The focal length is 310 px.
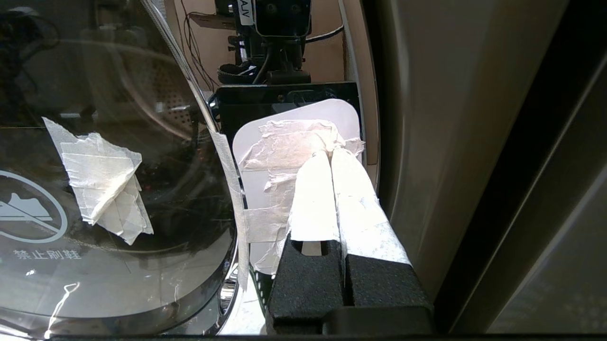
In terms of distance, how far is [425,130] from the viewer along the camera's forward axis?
0.534ft

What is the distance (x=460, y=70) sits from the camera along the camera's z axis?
143 mm

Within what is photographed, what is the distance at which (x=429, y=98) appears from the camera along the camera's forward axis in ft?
0.499

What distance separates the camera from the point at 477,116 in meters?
0.157

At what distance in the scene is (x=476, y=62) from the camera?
0.460 ft

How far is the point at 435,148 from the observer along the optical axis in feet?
0.556

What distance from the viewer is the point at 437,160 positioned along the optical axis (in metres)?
0.175

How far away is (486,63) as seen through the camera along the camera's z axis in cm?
14.0

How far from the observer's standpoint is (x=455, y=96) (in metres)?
0.151
